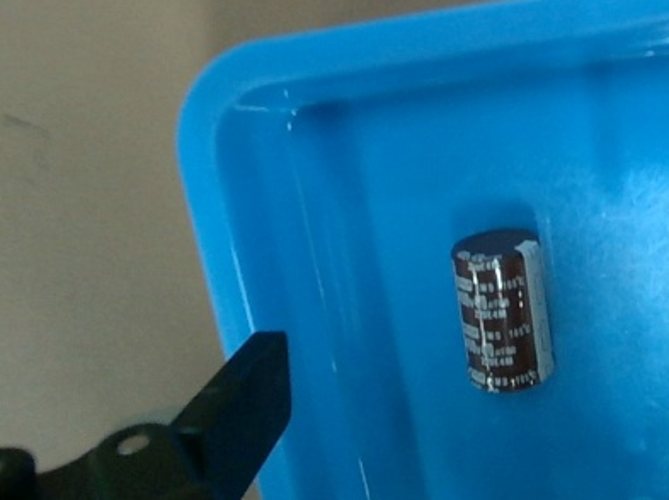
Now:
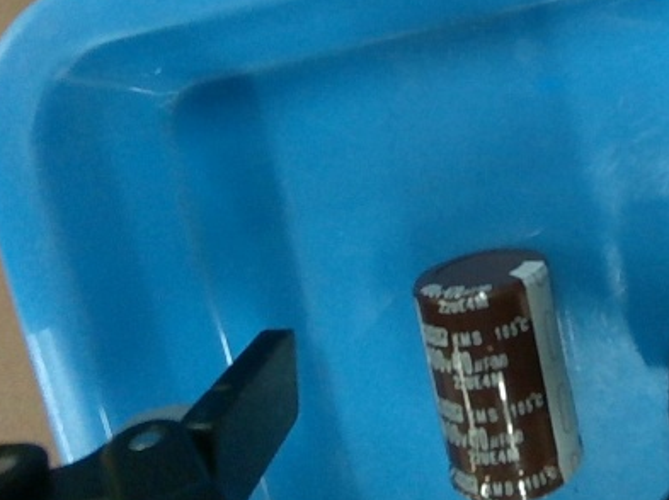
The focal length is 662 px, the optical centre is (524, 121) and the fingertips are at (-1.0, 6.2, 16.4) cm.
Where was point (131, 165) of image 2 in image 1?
[265, 157]
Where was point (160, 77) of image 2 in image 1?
[287, 100]
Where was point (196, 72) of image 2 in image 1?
[311, 97]
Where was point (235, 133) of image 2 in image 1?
[333, 137]
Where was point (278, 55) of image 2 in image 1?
[367, 89]
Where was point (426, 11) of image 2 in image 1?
[469, 69]
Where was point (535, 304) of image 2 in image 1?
[529, 268]
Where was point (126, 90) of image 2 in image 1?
[266, 110]
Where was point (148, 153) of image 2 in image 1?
[275, 149]
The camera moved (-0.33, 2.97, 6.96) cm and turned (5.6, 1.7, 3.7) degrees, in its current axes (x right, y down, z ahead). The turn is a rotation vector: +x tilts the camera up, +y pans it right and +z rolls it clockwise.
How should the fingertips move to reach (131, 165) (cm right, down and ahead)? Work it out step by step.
Match in image 1: (265, 157)
Lens distortion: small
Corrected for the turn = (265, 157) rotated by (-5.6, -1.7, -3.7) degrees = (244, 241)
Parallax in x = 244 − 131 = 113 px
Pixels from centre = 244 − 524 = -280 px
Depth = (focal length × move right − pixels from centre × move ahead) / parallax = (662 × (-0.33) − (-280) × 6.96) / 113 = (-218.46 − (-1948.8)) / 113 = 1730.34 / 113 = 15.3 cm
Right of the camera = (x − centre x) × depth / focal length = (131 − 524) × 15.3 / 662 = -9.1 cm
Down from the camera = (y − centre y) × depth / focal length = (165 − 121) × 15.3 / 662 = 1.0 cm
Offset = (right, down, depth) − fingertips = (-9.1, 1.0, 15.3) − (-1.0, 6.2, 16.4) = (-8.1, -5.2, -1.1) cm
Would the fingertips close on that exact spot? no
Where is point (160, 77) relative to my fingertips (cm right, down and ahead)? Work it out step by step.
Match in image 1: (287, 100)
Lens distortion: small
Corrected for the turn = (287, 100) rotated by (-5.6, -1.7, -3.7) degrees = (265, 181)
Parallax in x = 265 − 160 = 105 px
Pixels from centre = 265 − 524 = -259 px
Depth = (focal length × move right − pixels from centre × move ahead) / parallax = (662 × (-0.33) − (-259) × 6.96) / 105 = (-218.46 − (-1802.64)) / 105 = 1584.18 / 105 = 15.1 cm
Right of the camera = (x − centre x) × depth / focal length = (160 − 524) × 15.1 / 662 = -8.3 cm
Down from the camera = (y − centre y) × depth / focal length = (77 − 121) × 15.1 / 662 = -1.0 cm
Offset = (right, down, depth) − fingertips = (-8.3, -1.0, 15.1) − (-1.0, 6.2, 16.4) = (-7.3, -7.2, -1.3) cm
Would the fingertips close on that exact spot? no
